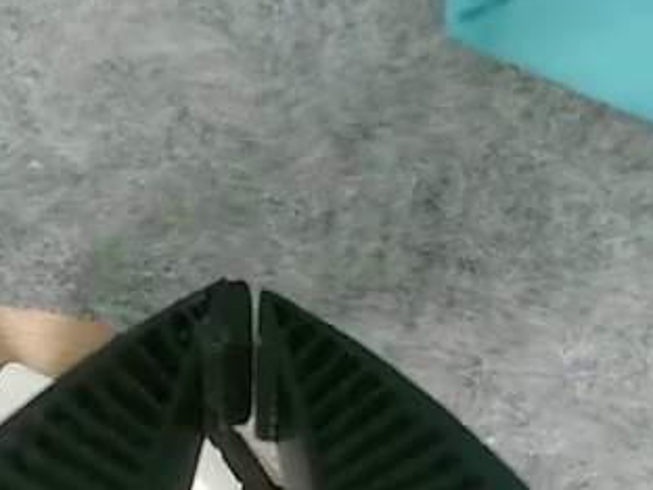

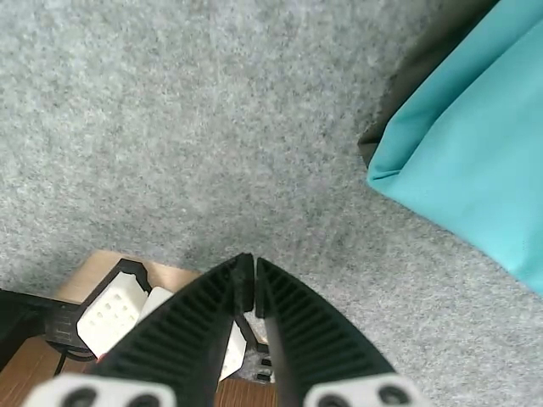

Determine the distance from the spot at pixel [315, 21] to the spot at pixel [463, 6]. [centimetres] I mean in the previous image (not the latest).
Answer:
Approximately 4.1 cm.
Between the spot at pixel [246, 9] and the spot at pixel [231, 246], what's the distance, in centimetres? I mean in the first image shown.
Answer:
Approximately 5.9 cm.
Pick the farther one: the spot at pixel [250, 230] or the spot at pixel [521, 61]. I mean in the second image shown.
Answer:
The spot at pixel [250, 230].
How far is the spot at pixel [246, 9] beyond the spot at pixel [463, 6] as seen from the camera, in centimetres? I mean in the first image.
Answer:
Approximately 3.2 cm.
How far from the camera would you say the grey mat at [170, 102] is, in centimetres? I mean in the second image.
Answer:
Approximately 18.3 cm.
